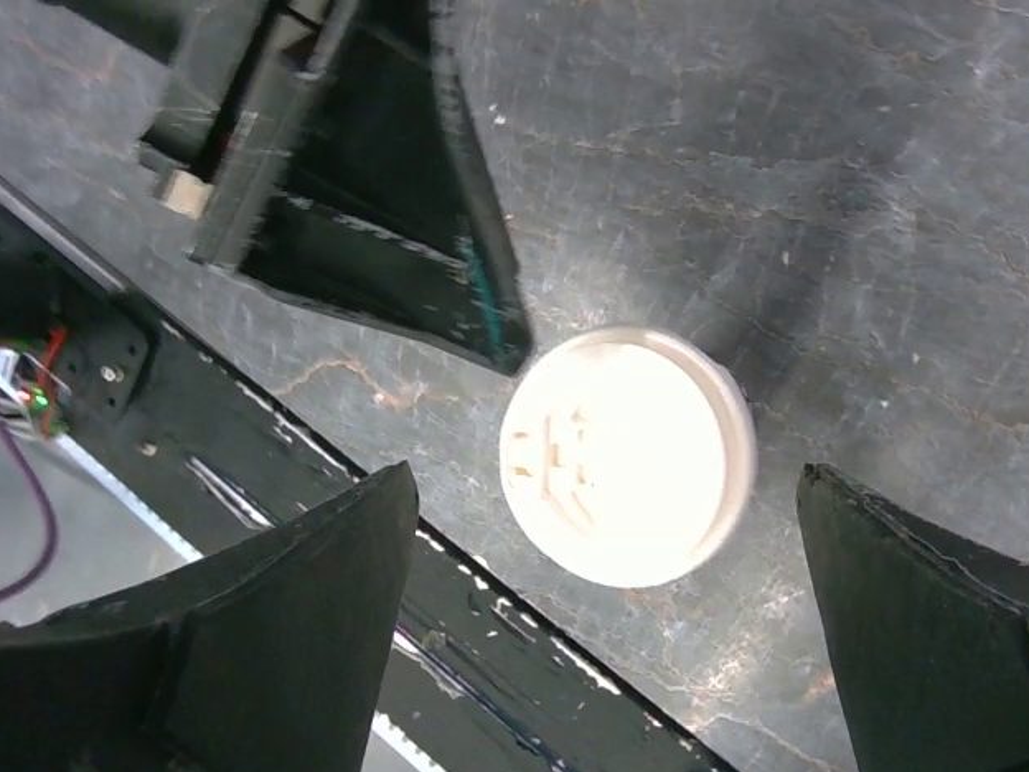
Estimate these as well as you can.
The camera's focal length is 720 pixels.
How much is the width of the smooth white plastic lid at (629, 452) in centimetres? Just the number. 8.4
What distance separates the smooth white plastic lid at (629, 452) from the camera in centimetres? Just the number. 23.2
